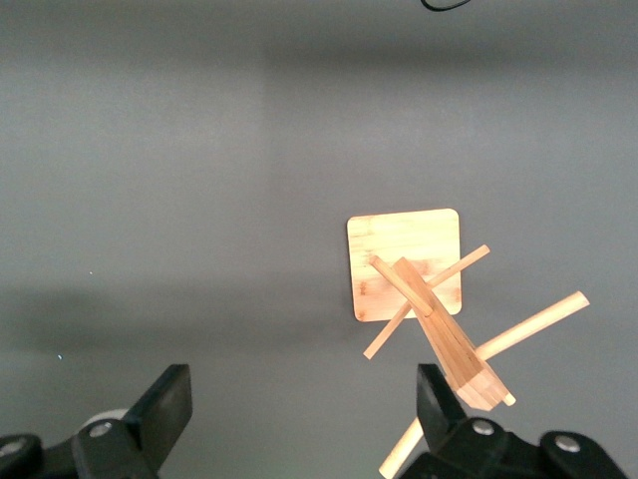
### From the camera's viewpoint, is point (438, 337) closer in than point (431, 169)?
Yep

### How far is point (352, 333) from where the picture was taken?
Approx. 60.6 cm

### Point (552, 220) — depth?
Approx. 56.5 cm

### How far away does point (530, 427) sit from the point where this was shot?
Approx. 62.2 cm

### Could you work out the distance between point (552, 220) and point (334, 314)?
Approx. 35.4 cm

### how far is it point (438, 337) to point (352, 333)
Approx. 30.3 cm

